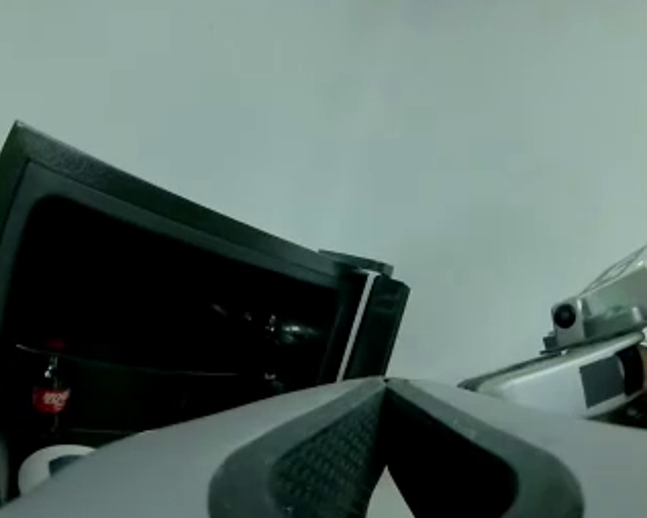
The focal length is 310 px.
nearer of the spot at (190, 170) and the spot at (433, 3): the spot at (190, 170)
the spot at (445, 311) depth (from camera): 68.3 centimeters
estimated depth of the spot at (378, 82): 86.2 centimeters
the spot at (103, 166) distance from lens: 19.1 centimeters
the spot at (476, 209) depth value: 68.9 centimeters
